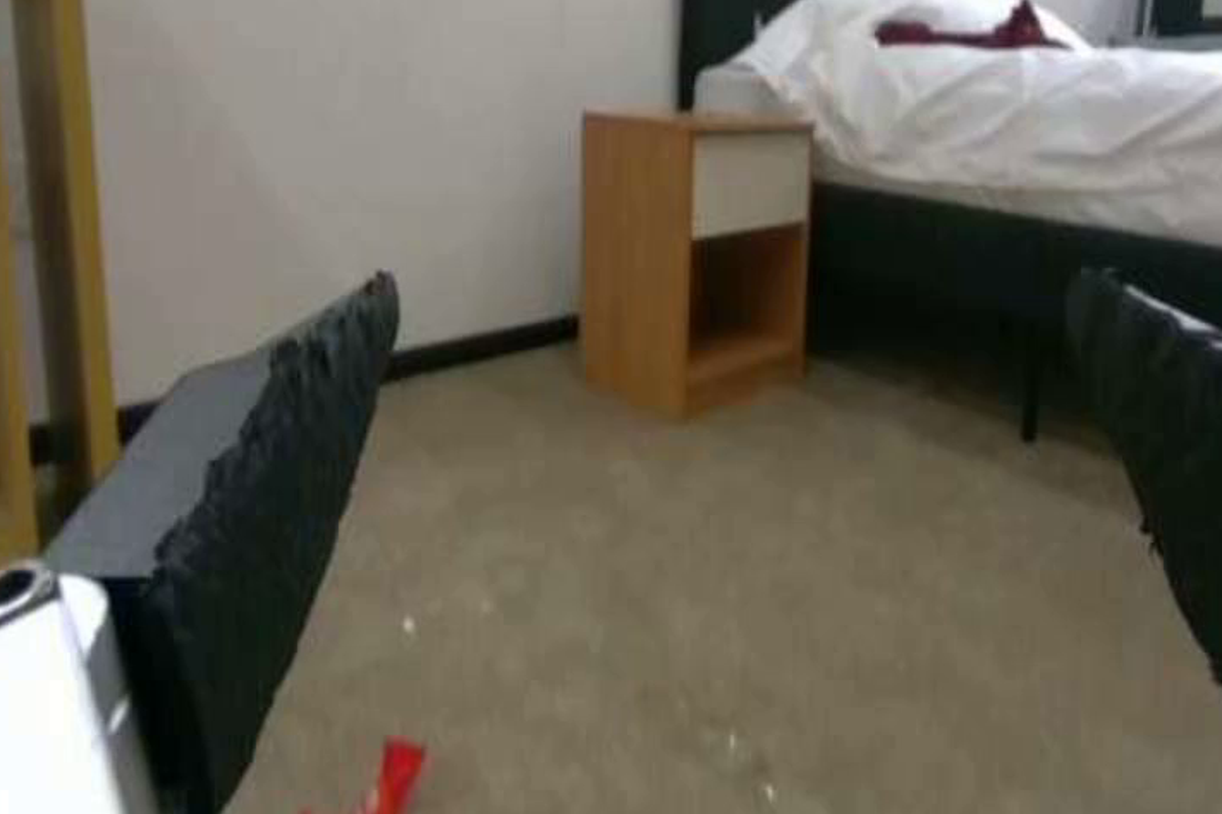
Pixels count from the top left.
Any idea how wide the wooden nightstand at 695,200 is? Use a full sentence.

Side to side, the width of the wooden nightstand at 695,200 is about 47.7 cm.

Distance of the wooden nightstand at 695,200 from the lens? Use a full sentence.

Relative to the camera, the wooden nightstand at 695,200 sits at a depth of 152.6 cm.

